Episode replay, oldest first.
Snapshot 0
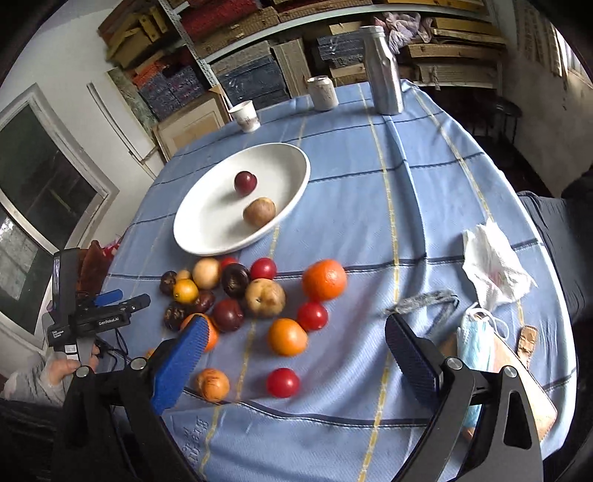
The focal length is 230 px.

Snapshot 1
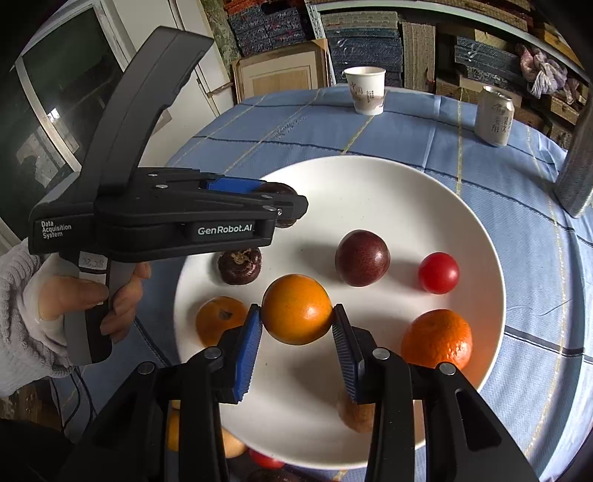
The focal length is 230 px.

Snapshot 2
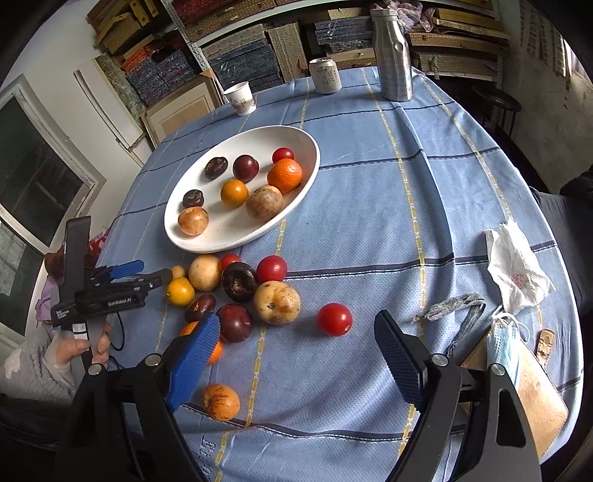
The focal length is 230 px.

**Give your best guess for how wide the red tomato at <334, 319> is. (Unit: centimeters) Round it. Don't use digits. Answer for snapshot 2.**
three centimetres

